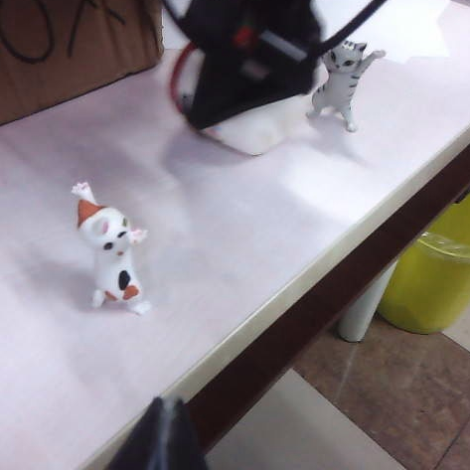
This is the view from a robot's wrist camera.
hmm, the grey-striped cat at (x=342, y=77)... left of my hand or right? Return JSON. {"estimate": "right"}
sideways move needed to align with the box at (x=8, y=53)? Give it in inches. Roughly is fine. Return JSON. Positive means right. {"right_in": -5}
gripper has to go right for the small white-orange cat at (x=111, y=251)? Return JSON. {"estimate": false}
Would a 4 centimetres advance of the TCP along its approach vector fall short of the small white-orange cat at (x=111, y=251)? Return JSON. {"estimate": true}
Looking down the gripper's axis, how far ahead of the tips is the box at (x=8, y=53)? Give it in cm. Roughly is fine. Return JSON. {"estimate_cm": 24}
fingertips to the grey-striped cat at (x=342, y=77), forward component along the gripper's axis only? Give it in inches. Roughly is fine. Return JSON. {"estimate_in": 9}
